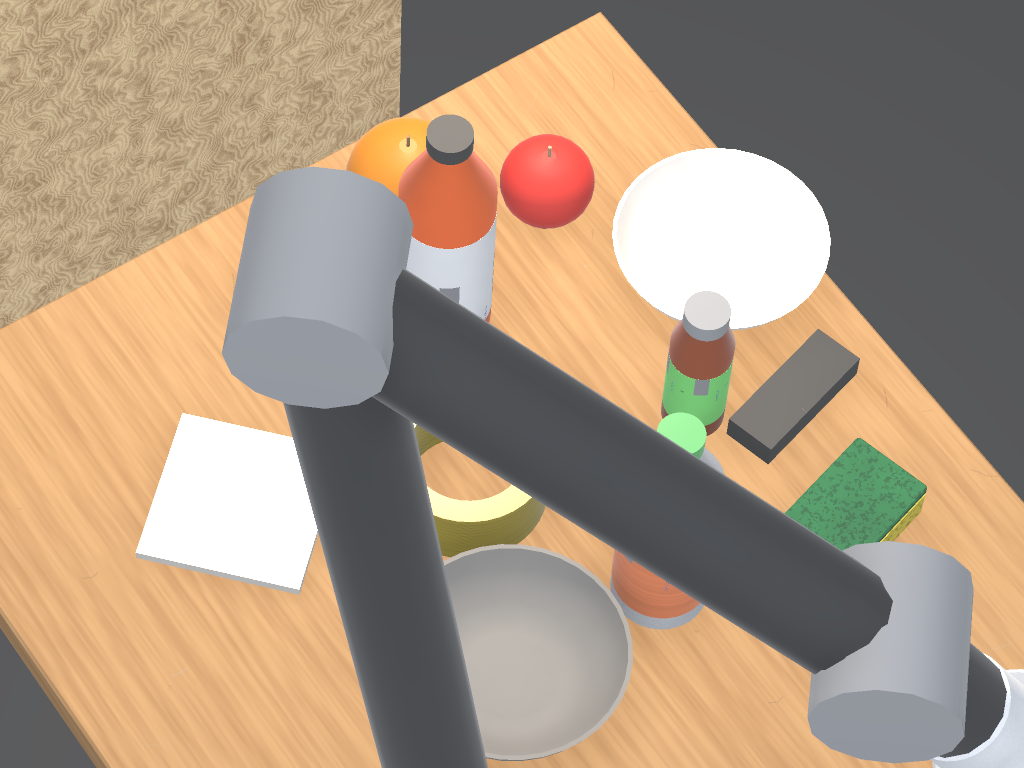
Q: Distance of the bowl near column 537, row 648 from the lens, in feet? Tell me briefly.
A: 7.6 feet, roughly.
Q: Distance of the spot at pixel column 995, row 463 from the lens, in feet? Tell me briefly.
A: 10.5 feet, roughly.
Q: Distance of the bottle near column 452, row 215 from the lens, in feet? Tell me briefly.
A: 7.6 feet, roughly.
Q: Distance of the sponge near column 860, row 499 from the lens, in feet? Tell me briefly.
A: 7.8 feet, roughly.
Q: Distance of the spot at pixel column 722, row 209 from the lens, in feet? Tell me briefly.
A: 8.2 feet, roughly.
